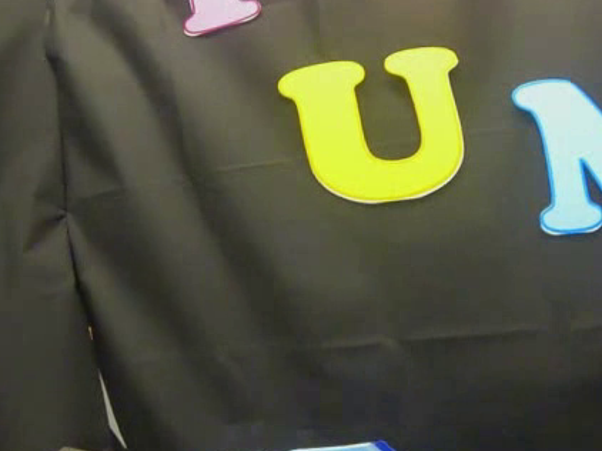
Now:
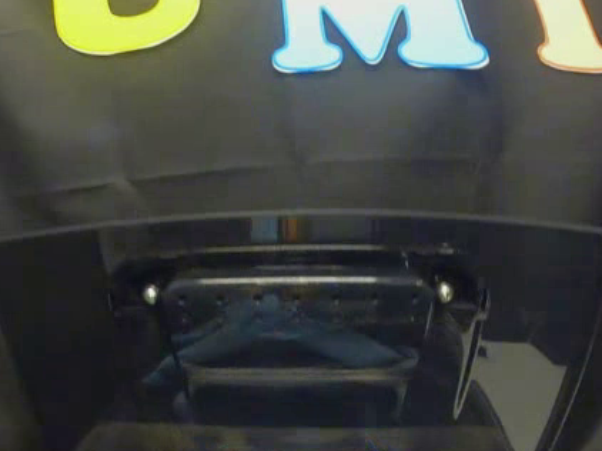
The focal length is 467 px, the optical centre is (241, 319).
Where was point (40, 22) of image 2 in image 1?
[289, 154]
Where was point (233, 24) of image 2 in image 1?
[494, 173]
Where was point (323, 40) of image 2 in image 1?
[585, 199]
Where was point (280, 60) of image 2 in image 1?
[547, 221]
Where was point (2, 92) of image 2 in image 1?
[258, 235]
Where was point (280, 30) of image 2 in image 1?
[545, 186]
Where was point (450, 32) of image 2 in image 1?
out of view
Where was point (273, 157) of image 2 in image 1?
[541, 319]
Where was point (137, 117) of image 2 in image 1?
[411, 275]
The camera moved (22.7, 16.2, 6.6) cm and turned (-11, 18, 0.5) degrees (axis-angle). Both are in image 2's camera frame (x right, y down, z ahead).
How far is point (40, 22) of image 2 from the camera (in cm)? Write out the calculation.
Same point in image 1: (289, 154)
Lens distortion: too large to triangulate
Depth ≈ 64.4 cm
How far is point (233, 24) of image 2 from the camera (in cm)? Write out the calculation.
Same point in image 1: (494, 173)
Lens distortion: too large to triangulate
Depth ≈ 63.6 cm
